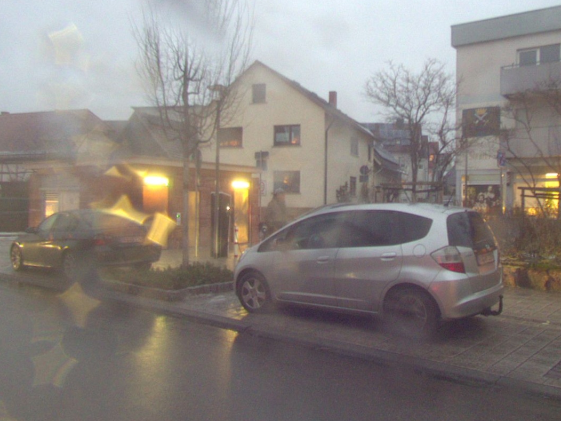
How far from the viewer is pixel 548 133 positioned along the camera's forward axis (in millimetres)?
22238

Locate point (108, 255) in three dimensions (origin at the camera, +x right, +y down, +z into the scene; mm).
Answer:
(-3334, 847, 10661)

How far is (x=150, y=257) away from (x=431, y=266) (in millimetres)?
6938

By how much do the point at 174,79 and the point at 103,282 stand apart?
3889 millimetres

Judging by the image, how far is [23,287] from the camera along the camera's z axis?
10.7m

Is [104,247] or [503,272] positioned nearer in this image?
[503,272]

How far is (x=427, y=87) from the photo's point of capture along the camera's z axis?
1120 cm

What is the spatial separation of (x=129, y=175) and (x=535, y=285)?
12630 mm

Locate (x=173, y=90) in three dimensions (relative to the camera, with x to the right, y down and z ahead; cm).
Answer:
(-195, -214, 985)

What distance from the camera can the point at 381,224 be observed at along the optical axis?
7254mm

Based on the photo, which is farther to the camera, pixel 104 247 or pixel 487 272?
pixel 104 247

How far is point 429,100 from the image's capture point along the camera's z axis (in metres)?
10.7

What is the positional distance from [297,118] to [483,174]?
1104 centimetres

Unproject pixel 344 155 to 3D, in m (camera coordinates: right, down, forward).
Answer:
(4.18, -3.46, 34.09)

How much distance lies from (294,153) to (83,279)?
21.0 meters

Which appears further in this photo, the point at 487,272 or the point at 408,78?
the point at 408,78

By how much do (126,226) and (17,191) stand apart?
117ft

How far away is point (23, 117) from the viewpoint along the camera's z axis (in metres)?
56.1

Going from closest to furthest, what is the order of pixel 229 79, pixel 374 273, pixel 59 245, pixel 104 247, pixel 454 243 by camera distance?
pixel 454 243, pixel 374 273, pixel 229 79, pixel 104 247, pixel 59 245

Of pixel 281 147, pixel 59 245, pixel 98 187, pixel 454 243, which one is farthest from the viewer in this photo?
pixel 281 147

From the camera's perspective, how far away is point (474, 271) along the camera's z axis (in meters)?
5.76

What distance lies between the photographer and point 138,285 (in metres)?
9.40

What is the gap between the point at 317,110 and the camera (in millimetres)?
30344
